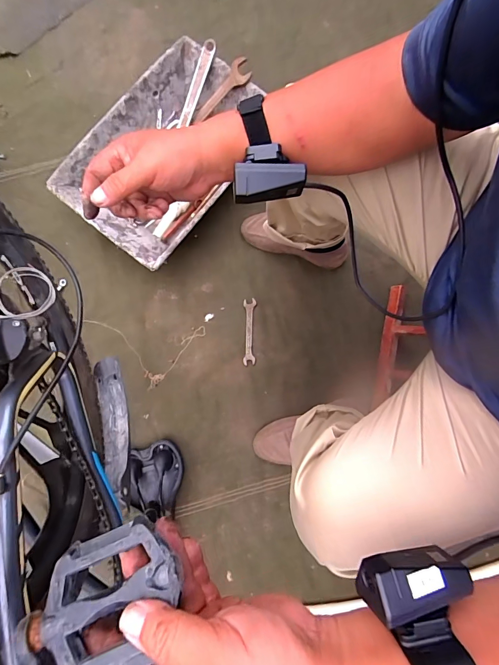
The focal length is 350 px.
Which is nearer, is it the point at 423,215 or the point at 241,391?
the point at 423,215

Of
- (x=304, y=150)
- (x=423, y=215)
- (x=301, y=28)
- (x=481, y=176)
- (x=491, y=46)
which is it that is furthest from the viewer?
(x=301, y=28)

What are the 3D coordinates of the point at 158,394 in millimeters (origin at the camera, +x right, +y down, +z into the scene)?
(-209, 142, 804)

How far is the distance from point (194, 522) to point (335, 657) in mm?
630

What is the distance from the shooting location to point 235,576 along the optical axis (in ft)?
2.457

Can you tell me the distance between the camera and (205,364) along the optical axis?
0.805 m

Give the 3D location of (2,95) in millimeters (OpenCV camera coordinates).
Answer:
(-682, -655, 965)

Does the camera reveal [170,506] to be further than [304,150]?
Yes

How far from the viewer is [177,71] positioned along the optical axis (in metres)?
0.843

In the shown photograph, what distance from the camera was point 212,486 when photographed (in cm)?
78.5

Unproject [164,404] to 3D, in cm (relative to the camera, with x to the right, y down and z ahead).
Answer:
(-19.5, 16.5, 80.2)

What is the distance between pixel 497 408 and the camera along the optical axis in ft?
1.114

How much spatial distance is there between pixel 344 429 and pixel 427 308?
0.599 feet

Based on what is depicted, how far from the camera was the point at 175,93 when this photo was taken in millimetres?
867

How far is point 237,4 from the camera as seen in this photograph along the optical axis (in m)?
0.919

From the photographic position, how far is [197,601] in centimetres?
24.2

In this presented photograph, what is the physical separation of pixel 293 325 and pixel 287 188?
50.1 centimetres

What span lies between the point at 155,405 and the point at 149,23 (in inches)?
40.05

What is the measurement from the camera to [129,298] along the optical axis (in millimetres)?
842

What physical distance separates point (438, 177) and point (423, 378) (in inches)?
9.21

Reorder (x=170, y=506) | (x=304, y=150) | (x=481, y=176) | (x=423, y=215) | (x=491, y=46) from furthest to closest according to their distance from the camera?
1. (x=170, y=506)
2. (x=423, y=215)
3. (x=481, y=176)
4. (x=304, y=150)
5. (x=491, y=46)

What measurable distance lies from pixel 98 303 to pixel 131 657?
0.745m

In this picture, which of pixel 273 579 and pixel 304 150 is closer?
pixel 304 150
